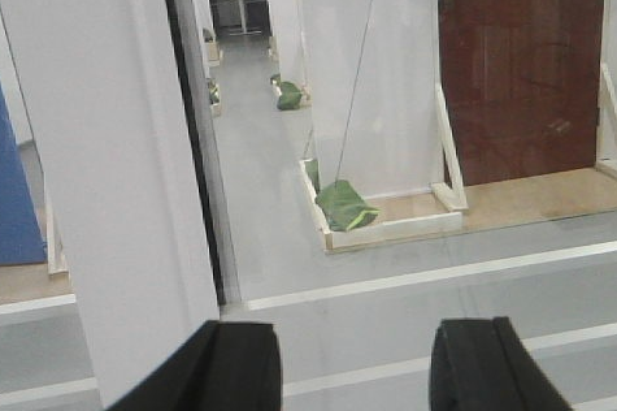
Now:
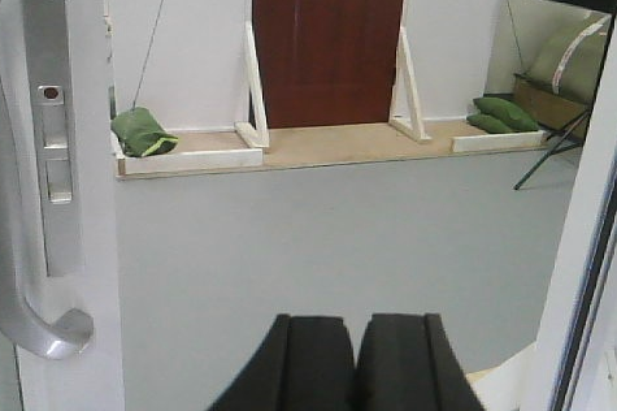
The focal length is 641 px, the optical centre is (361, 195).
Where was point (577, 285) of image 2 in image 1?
out of view
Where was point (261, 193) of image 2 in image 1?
[465, 260]
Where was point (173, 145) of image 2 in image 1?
[374, 216]
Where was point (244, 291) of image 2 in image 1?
hidden
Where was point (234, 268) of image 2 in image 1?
hidden
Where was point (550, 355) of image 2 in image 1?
out of view
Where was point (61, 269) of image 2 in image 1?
out of view
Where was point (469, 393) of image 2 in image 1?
on the gripper
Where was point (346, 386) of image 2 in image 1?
on the gripper
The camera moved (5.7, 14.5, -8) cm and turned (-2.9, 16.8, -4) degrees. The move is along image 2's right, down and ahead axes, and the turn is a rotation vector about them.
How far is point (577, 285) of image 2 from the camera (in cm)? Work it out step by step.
In image 1: out of view, so can't triangulate
Depth ≈ 78.2 cm
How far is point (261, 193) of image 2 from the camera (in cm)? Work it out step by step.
In image 1: (465, 260)
Lens distortion: small
Corrected for the turn = (465, 260) rotated by (2.9, -16.8, 4) degrees = (272, 227)
Shift in y = 227 - 193 = 34 px
Pixels from centre = 227 - 195 = 32 px
Depth = (focal length · move down - pixels from centre · move ahead) / shift = (641 · 14.5 - 32 · (-8)) / 34 = (9294.5 - (-256)) / 34 = 9550.5 / 34 = 280.9 cm
